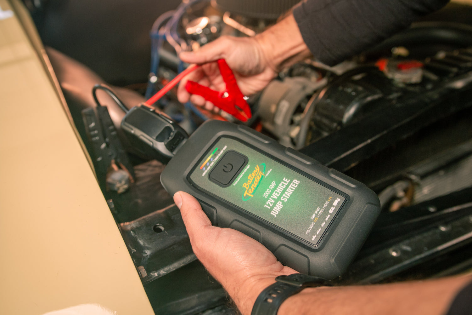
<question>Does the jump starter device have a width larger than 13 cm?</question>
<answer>no</answer>
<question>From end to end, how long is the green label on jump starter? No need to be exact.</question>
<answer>14 cm</answer>
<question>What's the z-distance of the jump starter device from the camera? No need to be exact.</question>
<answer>38 cm</answer>
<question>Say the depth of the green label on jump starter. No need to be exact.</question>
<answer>38 cm</answer>
